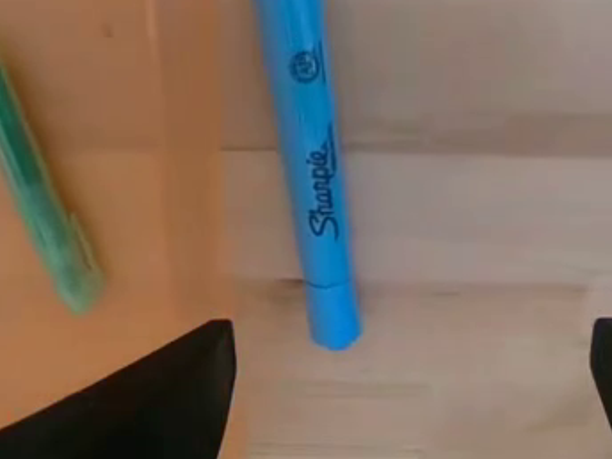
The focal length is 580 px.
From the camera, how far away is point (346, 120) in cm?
17.6

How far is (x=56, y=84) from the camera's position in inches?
7.03

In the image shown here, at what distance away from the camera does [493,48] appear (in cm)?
16.1

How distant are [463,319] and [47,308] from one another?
152mm

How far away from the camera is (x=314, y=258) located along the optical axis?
0.183 metres

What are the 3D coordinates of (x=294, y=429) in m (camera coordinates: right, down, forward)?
(-0.004, 0.085, 0.242)

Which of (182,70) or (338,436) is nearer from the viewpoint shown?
(182,70)

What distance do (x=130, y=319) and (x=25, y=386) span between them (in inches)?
2.34

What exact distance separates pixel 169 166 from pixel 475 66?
0.323 feet

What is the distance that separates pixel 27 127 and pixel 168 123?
0.043 metres

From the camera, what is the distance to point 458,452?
0.241 metres

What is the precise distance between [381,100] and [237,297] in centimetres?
8.8

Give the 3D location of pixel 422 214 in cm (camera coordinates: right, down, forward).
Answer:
(3.9, -0.5, 18.9)

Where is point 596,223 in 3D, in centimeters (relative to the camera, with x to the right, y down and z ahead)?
(9.8, -0.2, 18.4)

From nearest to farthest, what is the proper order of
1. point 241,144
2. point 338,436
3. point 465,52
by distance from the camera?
point 465,52
point 241,144
point 338,436

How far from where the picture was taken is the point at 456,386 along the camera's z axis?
8.80 inches

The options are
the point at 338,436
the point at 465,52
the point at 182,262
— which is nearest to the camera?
the point at 465,52

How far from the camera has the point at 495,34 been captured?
0.160 metres

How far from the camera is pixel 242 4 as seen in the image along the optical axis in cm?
16.3

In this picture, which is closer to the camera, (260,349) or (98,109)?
(98,109)

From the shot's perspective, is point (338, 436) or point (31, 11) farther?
point (338, 436)

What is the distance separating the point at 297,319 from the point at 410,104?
8.9cm

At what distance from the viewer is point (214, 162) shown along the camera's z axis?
18.6 cm
